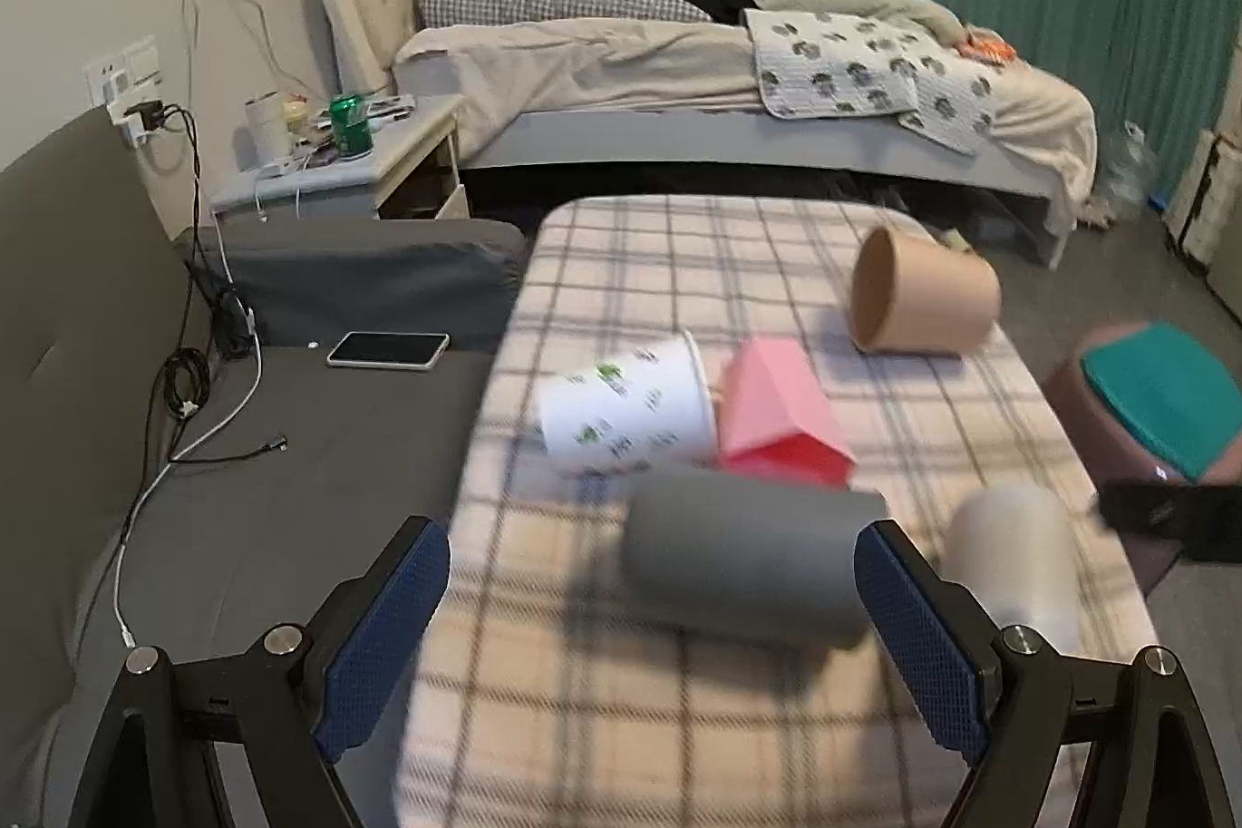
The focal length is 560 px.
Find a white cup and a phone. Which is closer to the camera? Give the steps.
White cup: at (627, 412), depth ≈ 26.2 cm
Phone: at (371, 351), depth ≈ 66.8 cm
Depths: 26.2 < 66.8
Closer: white cup
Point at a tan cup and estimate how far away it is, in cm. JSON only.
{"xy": [920, 297], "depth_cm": 32.3}
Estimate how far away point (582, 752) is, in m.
0.187
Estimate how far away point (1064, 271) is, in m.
1.475
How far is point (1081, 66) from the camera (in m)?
2.186
